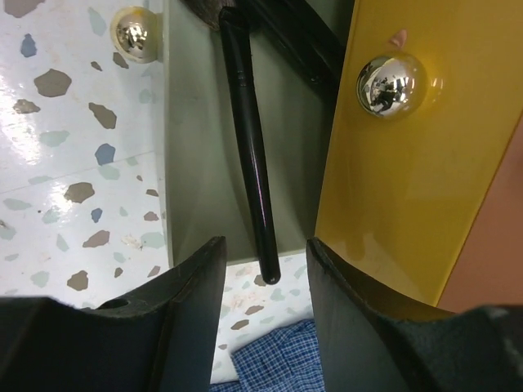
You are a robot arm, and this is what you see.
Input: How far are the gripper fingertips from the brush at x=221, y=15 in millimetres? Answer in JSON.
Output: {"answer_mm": 120}
